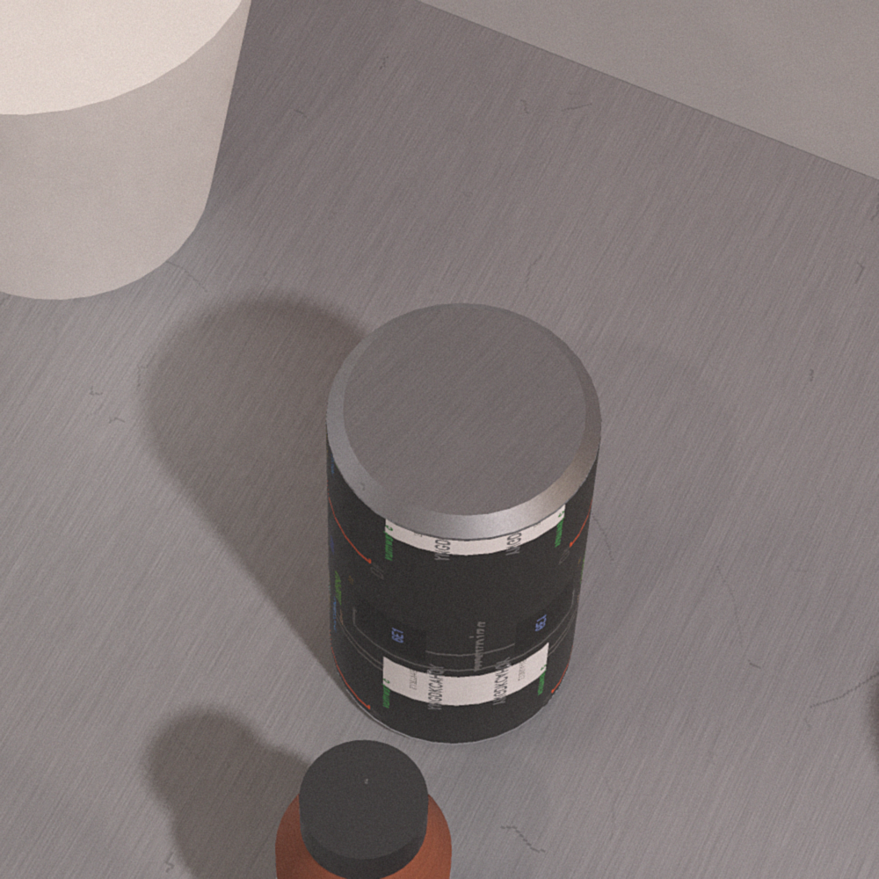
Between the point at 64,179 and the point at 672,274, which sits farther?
the point at 672,274

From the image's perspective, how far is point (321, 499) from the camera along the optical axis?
0.850m

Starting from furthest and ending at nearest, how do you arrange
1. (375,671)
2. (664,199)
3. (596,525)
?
(664,199) > (596,525) > (375,671)

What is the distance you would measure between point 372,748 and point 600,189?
10.04 inches

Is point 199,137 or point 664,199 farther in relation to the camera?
point 664,199

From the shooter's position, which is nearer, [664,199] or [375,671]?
[375,671]

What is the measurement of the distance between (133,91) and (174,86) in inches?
0.63

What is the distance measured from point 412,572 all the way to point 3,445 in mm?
176

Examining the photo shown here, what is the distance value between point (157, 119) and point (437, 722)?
0.575 feet

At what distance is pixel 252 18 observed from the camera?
3.071ft

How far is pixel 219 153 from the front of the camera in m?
0.910

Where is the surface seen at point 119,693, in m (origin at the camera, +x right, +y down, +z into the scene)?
(-0.086, 0.068, 0.818)

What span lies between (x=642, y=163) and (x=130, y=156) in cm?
17.5

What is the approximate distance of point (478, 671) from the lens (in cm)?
77.1

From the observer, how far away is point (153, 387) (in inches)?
34.14

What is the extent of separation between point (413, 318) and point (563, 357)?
0.124 ft

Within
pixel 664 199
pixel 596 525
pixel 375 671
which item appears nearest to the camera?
pixel 375 671

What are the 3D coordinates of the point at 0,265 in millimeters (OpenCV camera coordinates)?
(-125, -50, 863)

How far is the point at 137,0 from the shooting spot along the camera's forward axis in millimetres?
793

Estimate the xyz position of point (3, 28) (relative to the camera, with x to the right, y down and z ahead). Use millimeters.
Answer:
(-113, -107, 787)

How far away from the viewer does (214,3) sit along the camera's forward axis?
31.21 inches

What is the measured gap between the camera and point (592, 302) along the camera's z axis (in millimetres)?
885

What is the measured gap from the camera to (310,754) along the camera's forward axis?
0.810 metres
